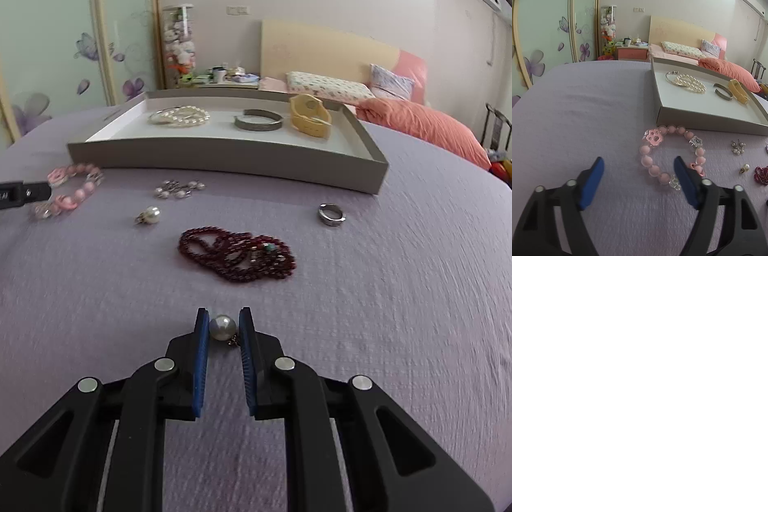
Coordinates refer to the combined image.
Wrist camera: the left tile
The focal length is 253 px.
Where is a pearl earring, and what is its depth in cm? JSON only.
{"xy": [223, 327], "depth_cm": 11.8}
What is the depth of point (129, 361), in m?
0.115
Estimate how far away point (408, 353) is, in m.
0.108
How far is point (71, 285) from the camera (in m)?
0.145
